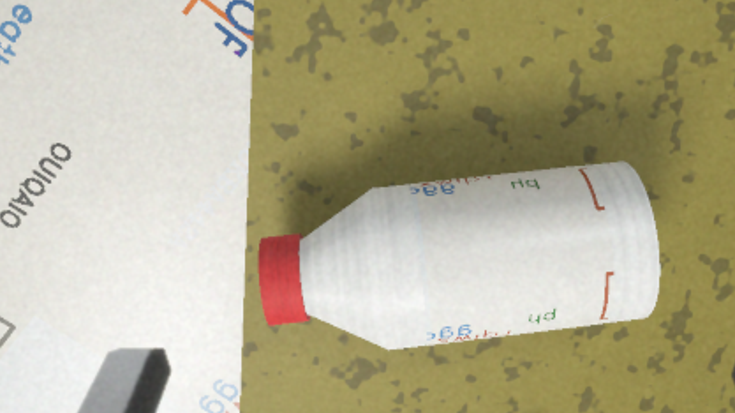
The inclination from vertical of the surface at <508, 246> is 62°.
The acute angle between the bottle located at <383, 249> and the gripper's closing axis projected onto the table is 5°.
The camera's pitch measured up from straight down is 19°.
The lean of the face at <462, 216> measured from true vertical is 38°.
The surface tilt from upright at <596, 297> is 74°.
